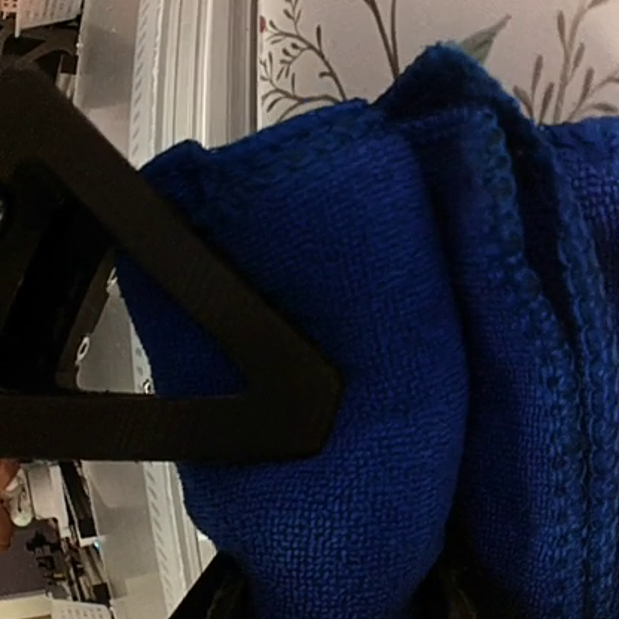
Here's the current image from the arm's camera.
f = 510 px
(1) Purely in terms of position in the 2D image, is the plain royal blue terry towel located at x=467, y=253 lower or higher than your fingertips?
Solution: higher
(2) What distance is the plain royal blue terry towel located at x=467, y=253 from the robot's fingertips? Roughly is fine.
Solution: 0.07 meters
